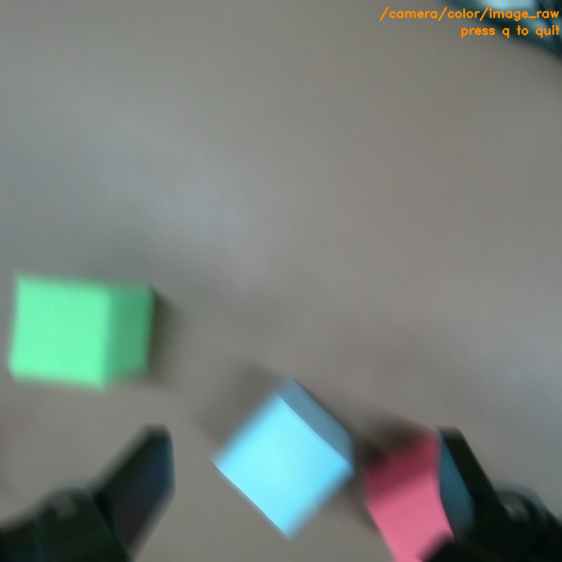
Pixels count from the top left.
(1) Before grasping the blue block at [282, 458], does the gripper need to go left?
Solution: yes
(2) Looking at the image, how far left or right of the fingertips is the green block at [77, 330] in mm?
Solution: left: 149
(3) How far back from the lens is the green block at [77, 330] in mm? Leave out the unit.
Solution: 281
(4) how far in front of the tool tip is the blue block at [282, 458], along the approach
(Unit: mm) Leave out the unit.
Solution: 109
